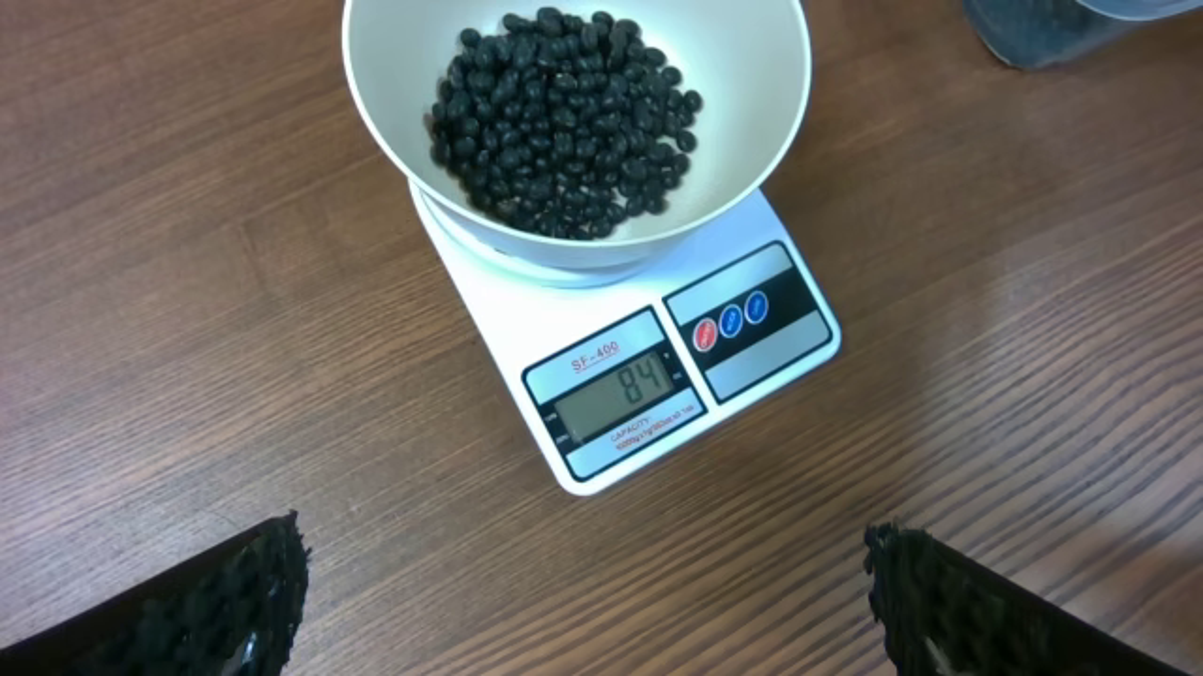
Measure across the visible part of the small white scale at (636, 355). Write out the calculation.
Real size ≈ 15.0 cm
Opposite edges: (488, 348), (766, 201)
Apparent size = √((766 − 488)² + (348 − 201)²) = 314 px
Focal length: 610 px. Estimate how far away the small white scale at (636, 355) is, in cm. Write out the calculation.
Depth = focal length × real size ÷ apparent size = 610 × 15.0 ÷ 314 = 29.1 cm
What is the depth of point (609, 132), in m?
0.268
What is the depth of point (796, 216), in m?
0.324
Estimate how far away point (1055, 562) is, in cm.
29.2
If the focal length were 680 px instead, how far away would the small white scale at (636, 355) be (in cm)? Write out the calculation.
Depth = focal length × real size ÷ apparent size = 680 × 15.0 ÷ 314 = 32.5 cm
